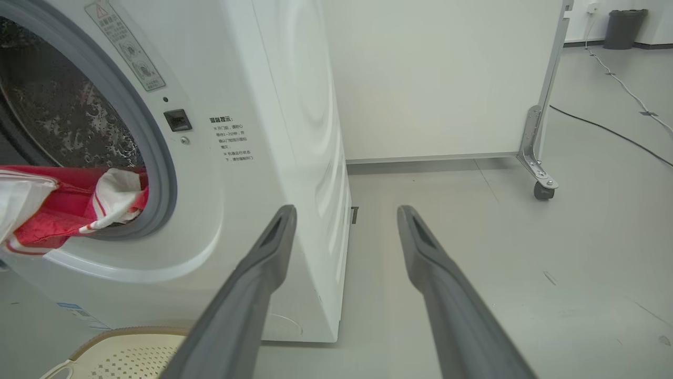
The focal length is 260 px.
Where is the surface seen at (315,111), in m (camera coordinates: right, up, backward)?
(-0.032, 0.120, -0.405)

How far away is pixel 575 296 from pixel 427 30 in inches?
26.88

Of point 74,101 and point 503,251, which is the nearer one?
point 74,101

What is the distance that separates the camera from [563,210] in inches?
26.97

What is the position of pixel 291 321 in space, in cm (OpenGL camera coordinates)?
(-7.4, -22.0, -42.4)

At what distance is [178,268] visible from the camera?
37.8cm

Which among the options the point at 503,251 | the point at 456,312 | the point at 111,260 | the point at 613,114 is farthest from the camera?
the point at 613,114

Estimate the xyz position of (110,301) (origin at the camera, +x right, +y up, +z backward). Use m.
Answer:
(-0.400, -0.201, -0.440)

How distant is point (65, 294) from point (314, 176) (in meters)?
0.52

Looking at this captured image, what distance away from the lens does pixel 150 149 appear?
26.7cm

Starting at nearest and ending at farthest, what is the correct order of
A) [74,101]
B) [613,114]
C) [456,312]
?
[456,312]
[74,101]
[613,114]

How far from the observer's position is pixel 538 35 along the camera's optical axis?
62.1 centimetres

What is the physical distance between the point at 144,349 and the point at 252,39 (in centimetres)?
51.9

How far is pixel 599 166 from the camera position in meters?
0.82

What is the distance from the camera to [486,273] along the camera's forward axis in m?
0.57

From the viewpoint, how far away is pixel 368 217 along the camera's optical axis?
770 millimetres

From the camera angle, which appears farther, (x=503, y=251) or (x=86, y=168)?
(x=503, y=251)

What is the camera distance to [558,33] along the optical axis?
2.004 ft

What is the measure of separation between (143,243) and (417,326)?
488 mm

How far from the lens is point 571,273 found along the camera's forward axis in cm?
53.3

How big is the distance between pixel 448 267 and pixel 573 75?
2.19 m

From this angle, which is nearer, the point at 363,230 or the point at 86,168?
the point at 86,168

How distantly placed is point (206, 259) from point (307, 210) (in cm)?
15.0
